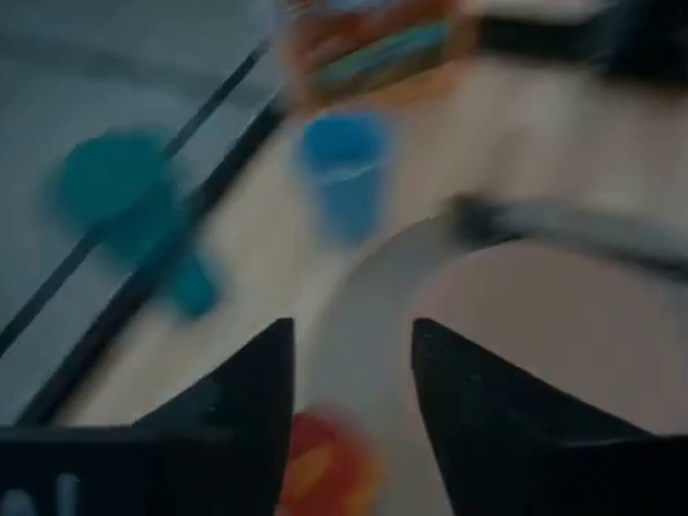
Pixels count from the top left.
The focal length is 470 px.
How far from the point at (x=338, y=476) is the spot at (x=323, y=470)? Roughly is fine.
0.01 m
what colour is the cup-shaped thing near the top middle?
it's blue.
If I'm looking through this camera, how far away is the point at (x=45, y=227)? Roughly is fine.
1.69 m
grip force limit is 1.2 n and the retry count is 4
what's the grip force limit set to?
1.2 n
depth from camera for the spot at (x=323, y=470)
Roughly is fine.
0.25 m
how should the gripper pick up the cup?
close gently around its sides and keep it upright so it doesn't get squashed or tip over.
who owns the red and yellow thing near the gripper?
can't tell from the photo
